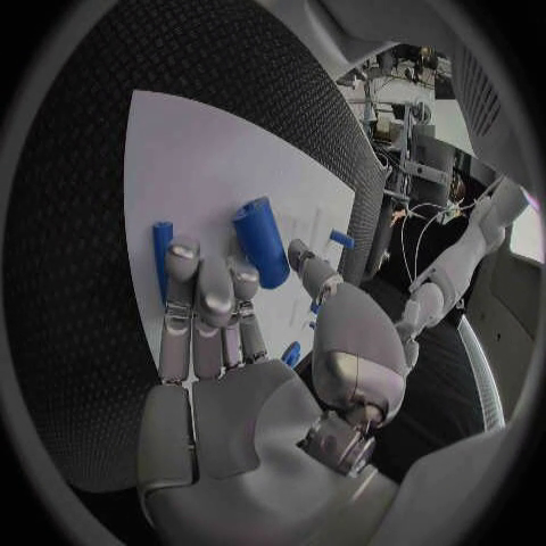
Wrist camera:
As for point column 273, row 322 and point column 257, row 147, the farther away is point column 273, row 322.
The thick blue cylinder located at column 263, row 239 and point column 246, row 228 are 1.5 cm apart.
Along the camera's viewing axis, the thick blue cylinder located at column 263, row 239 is 12.1 cm out.
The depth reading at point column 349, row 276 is 48.9 cm.
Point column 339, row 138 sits 20.9 cm from the camera.
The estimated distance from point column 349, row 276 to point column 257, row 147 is 47.7 cm.
